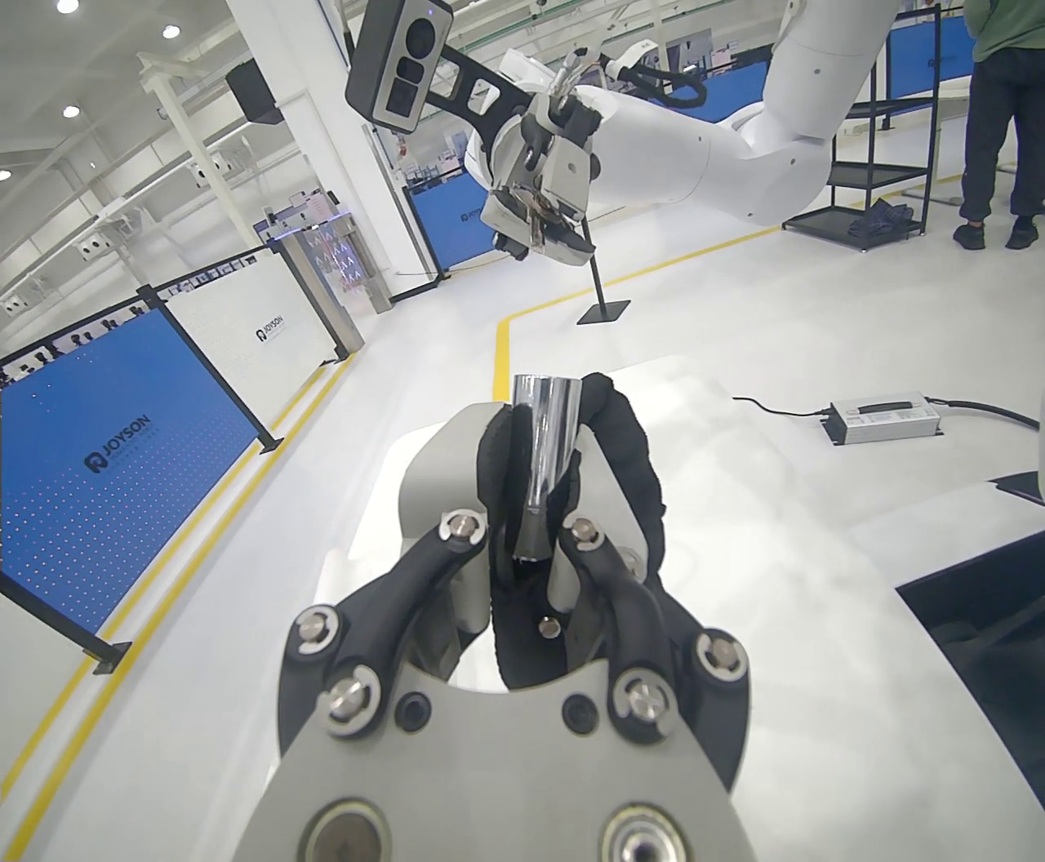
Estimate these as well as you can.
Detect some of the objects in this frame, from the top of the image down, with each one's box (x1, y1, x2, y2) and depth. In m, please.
- black metal shelf rack: [782, 5, 941, 251]; 2.319 m
- black speaker: [226, 59, 283, 125]; 3.652 m
- blue barrier panel: [672, 63, 767, 122]; 3.888 m
- blue barrier panel: [411, 172, 494, 269]; 4.781 m
- white barrier panel: [167, 255, 334, 429]; 2.866 m
- blue barrier panel: [2, 313, 256, 632]; 1.743 m
- silver power adapter box: [823, 392, 942, 446]; 1.064 m

